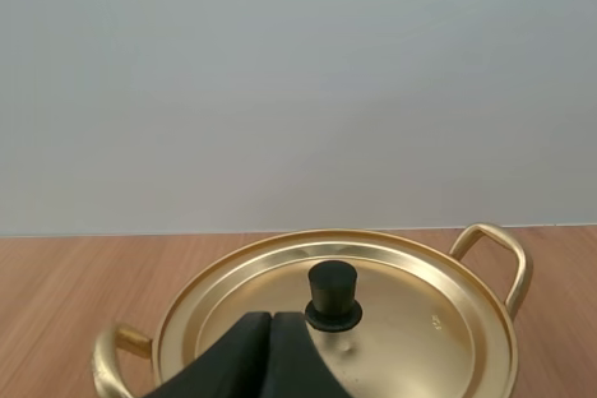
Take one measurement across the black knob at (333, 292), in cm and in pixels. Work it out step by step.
Real span ≈ 3.2 cm
Edge pixels: (333, 260), (333, 331)
Apparent span = 331 - 260 = 71 px
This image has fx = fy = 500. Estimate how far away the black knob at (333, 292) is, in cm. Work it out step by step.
Distance from the camera = focal length · real span / apparent span = 500 · 3.2 / 71 = 22.5 cm
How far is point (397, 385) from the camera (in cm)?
20.5
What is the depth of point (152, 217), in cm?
44.8
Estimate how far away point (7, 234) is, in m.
0.454
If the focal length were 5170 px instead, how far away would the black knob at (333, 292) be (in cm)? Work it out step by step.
Distance from the camera = focal length · real span / apparent span = 5170 · 3.2 / 71 = 233.0 cm
